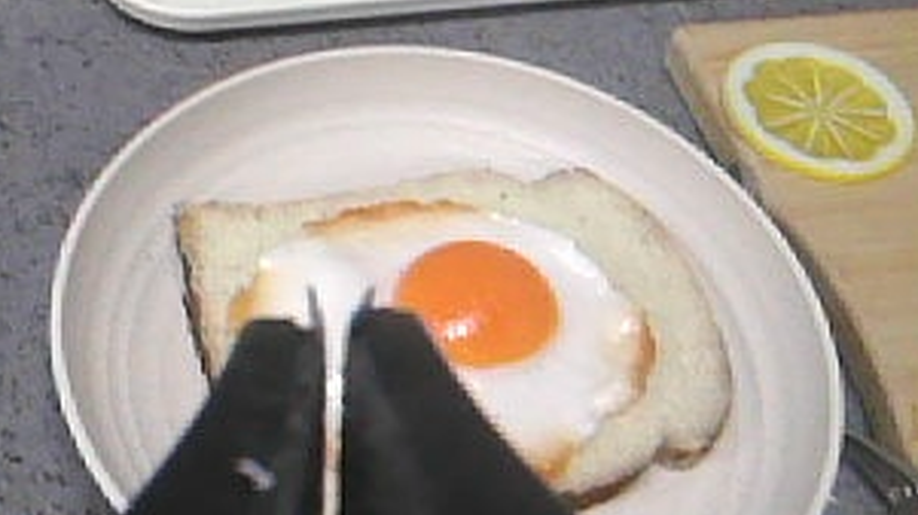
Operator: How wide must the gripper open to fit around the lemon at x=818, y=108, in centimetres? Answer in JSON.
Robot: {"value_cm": 6}
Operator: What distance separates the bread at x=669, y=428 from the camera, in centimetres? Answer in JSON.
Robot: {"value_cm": 37}
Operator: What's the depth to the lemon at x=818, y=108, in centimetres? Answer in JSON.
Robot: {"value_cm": 47}
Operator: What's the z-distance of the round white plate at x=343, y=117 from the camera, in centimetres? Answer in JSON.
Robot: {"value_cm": 45}
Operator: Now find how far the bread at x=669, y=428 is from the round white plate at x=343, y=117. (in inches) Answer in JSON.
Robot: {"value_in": 5}
